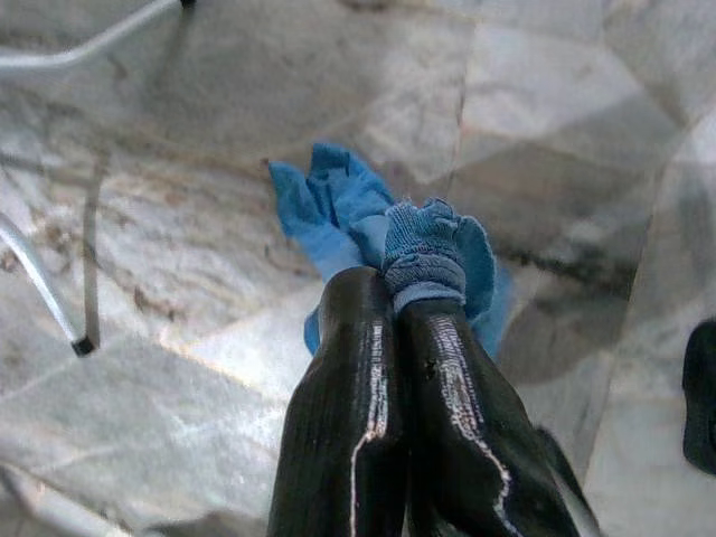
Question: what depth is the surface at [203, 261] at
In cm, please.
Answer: about 70.7 cm

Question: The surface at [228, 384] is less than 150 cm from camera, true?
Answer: yes

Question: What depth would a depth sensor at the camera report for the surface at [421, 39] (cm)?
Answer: about 64.9 cm

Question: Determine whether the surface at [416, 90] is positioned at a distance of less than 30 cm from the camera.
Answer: no

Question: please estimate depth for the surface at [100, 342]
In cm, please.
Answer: about 73.7 cm

